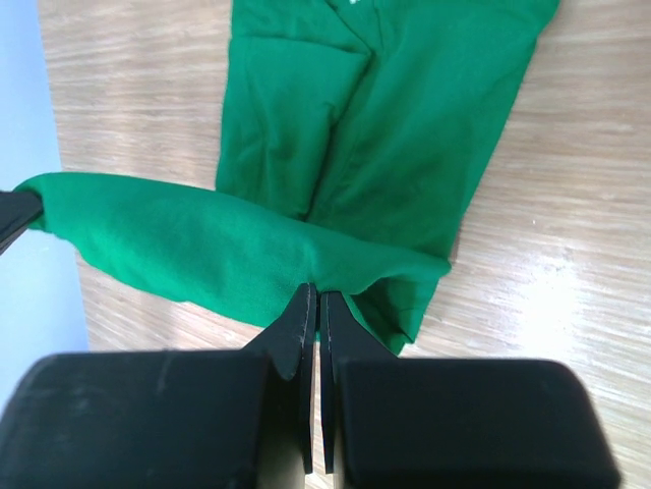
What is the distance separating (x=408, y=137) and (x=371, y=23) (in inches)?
2.99

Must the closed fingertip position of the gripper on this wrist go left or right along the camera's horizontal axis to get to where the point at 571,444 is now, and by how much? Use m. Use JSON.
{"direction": "right", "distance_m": 0.021}

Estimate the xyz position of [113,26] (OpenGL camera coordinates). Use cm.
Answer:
(-22.5, 22.8, -41.4)

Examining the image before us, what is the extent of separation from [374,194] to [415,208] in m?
0.029

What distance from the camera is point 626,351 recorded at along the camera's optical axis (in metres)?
0.221

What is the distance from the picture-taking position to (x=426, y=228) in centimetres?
25.0

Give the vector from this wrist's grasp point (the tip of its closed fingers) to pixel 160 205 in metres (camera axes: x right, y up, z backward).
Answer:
(-0.075, 0.036, -0.037)

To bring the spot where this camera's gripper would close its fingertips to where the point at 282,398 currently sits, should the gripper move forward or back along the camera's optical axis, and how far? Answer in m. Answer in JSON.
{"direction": "back", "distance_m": 0.103}

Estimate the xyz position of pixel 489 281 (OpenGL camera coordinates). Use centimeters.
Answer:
(10.4, -2.4, -25.5)

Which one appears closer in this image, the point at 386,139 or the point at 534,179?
the point at 534,179

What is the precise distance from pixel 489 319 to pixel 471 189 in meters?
0.086

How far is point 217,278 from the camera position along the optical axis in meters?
0.160

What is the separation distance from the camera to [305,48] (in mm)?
273

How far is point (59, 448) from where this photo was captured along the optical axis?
0.098 ft

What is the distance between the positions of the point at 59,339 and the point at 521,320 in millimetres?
716

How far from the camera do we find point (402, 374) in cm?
3.4

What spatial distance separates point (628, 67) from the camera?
0.193 m

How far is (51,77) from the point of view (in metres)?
0.510

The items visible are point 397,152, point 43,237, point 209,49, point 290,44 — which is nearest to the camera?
point 397,152

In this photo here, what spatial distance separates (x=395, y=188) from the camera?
25.6 centimetres

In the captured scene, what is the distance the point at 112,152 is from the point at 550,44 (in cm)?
45.3

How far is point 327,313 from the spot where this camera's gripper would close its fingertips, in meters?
0.041

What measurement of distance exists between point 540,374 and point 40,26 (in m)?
0.664

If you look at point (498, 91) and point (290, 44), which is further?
point (290, 44)

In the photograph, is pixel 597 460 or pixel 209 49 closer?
pixel 597 460

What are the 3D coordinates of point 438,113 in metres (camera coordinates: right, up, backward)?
(0.065, 0.076, -0.231)

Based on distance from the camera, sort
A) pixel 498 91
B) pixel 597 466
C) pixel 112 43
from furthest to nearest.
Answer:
pixel 112 43 → pixel 498 91 → pixel 597 466
